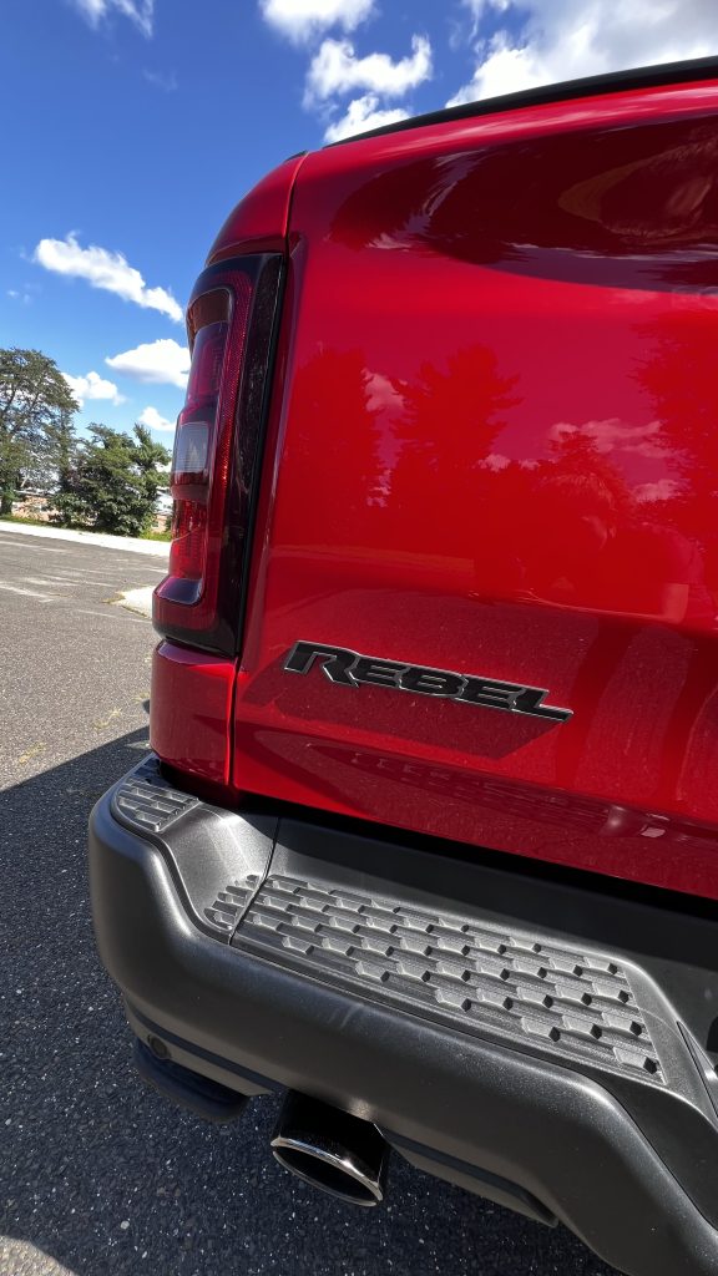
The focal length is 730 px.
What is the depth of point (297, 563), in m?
0.725
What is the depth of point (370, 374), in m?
0.687
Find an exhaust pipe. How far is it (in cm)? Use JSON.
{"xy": [330, 1150], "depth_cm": 67.0}
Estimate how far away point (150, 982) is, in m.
0.701
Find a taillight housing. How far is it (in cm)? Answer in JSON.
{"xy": [218, 454], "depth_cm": 75.6}
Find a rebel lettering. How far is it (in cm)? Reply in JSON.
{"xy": [421, 680], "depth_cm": 69.9}
